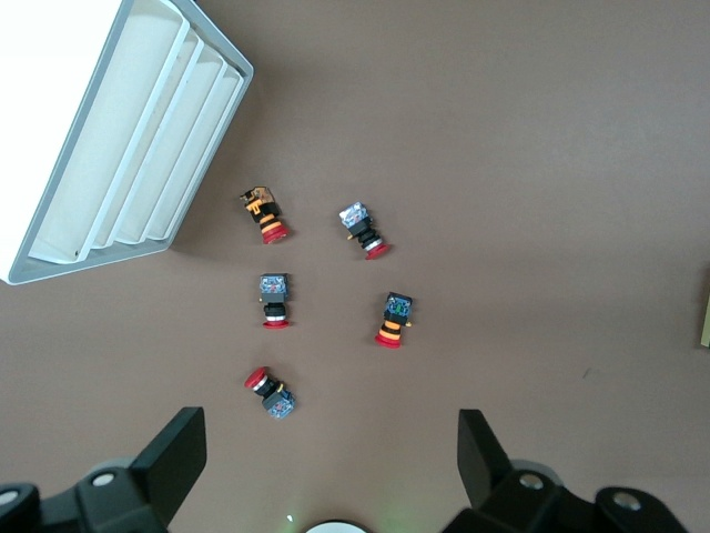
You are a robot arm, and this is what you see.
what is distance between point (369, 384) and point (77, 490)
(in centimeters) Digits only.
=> 57.7
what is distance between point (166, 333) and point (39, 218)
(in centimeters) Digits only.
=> 34.0
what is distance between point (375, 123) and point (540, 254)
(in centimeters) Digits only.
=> 30.2
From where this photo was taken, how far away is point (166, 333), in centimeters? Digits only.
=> 66.0
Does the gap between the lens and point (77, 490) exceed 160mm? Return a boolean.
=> false
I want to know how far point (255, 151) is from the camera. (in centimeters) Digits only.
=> 61.0
